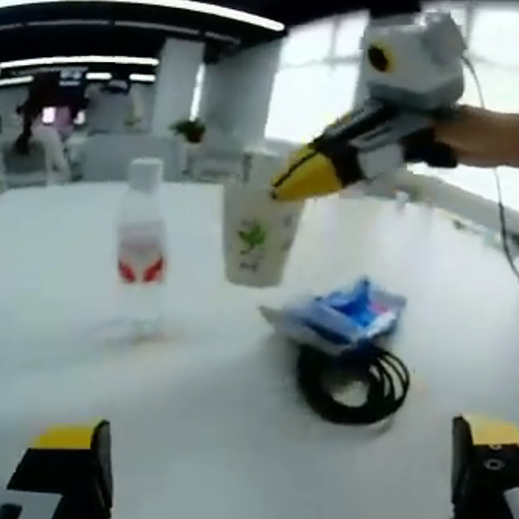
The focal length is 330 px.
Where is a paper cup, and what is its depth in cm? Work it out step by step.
Location: (258, 222)
Edge pixels: (251, 285), (264, 189)
Span in pixels = sqrt((264 - 251)^2 + (285 - 189)^2) = 97 px
Physical span ≈ 8.0 cm
Distance = focal length * physical span / span in pixels = 330 * 8.0 / 97 = 27.2 cm
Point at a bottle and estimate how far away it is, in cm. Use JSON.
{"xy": [140, 215], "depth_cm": 27.9}
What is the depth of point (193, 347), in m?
0.33
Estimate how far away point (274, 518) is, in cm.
18.0
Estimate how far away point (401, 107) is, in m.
0.22
